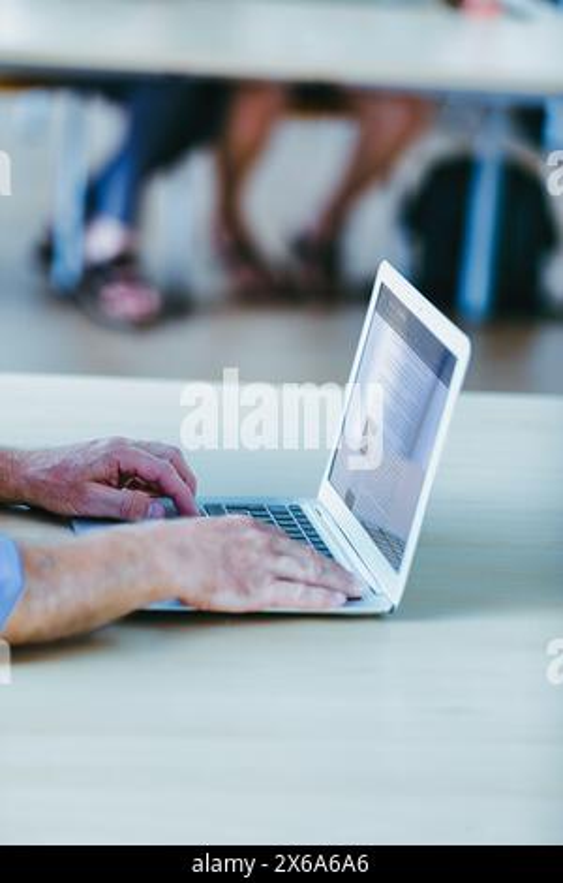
(1) Tell me the distance from the camera to the laptop keyboard.
Solution: The z-distance from the camera to the laptop keyboard is 2.37 meters.
(2) Please identify which of the silver laptop and point 182,758 is nearest the camera.
Solution: The nearer to the camera, of the silver laptop and point 182,758, is point 182,758.
(3) I need to know which is nearer the camera, point 417,686 or point 507,519.
Solution: Comparing point 417,686 with point 507,519, the nearer to the camera is point 417,686.
(4) Is the laptop screen at a shallower depth than point 539,457? (Y/N)
Solution: Y
